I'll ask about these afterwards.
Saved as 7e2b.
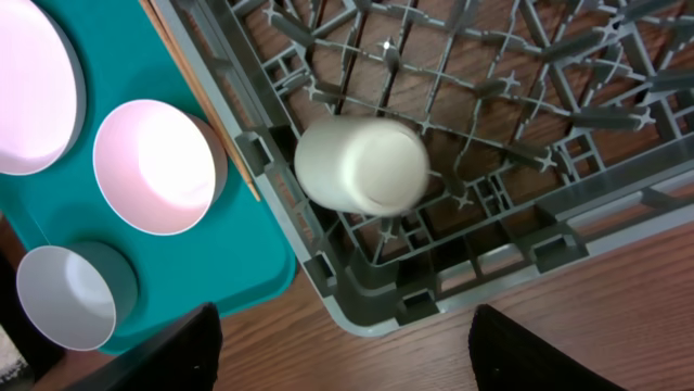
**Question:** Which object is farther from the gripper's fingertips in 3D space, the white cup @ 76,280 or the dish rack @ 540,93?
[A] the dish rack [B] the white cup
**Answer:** B

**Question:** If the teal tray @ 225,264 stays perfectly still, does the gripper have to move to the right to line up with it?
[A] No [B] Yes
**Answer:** A

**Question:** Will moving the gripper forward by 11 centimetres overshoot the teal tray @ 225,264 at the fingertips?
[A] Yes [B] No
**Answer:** B

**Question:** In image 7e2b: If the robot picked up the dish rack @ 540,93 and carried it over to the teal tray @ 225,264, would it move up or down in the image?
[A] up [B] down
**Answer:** B

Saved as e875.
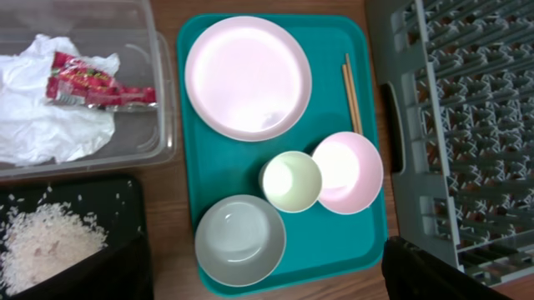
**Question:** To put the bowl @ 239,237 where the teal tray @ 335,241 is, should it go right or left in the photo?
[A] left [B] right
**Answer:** B

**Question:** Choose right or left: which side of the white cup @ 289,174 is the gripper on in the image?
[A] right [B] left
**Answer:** B

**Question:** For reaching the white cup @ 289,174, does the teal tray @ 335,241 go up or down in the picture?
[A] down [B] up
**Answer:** B

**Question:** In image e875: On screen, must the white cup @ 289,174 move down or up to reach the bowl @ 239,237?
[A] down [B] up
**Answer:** A

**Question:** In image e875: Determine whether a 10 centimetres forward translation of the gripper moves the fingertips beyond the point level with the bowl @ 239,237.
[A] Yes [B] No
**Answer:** B

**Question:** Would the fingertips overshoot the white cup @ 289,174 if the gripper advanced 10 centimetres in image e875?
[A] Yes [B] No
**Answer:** B

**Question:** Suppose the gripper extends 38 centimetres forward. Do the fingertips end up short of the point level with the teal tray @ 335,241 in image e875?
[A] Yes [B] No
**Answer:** B

